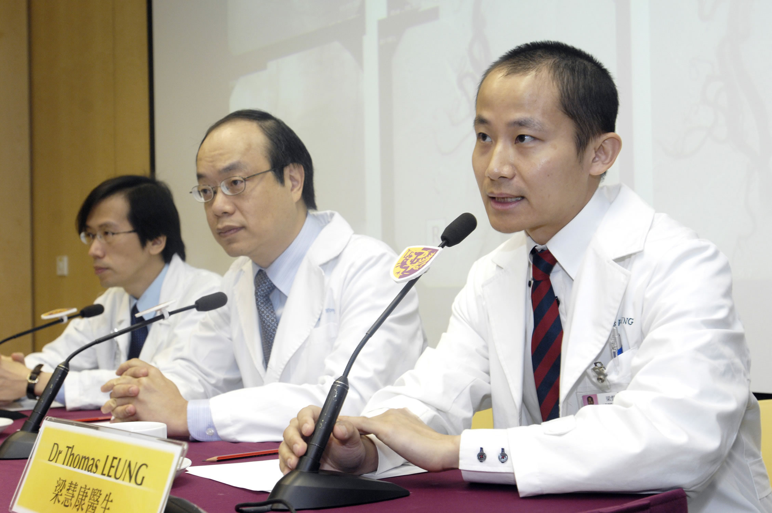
Q1. So how far away from us is the light blue patterned tie at (265, 313) in this picture (m)? Roughly is fine. Leave out the unit.
A1. 1.8

Q2. closer one? point (259, 226) / point (628, 438)
A2. point (628, 438)

Q3. Okay, the red and navy striped tie at (545, 335) versus the man wearing eyeglasses at (273, 300): which one's closer to the camera?
A3. red and navy striped tie

Q4. How far is the eyeglasses with metal frame at (225, 187) from me, looking through this camera (m)? Roughly is fine. Leave out the unit.
A4. 1.8

Q5. I'm checking: point (359, 261) further than 4 m from the camera? True or false?
A5. false

Q6. How much distance separates the camera from the red pencil at (243, 455) (m)? Roughly is fine. Leave out the unit.
A6. 1.3

Q7. I want to know how far point (119, 389) is from the camera. [m] Roughly is fine. Leave out the unit.
A7. 1.5

